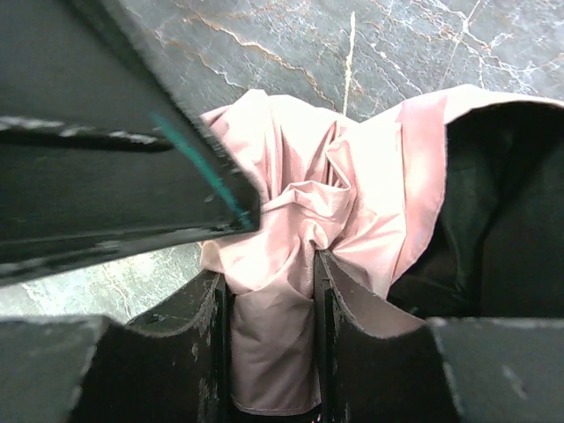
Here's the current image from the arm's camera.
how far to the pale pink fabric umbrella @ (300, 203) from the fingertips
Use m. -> 0.036m
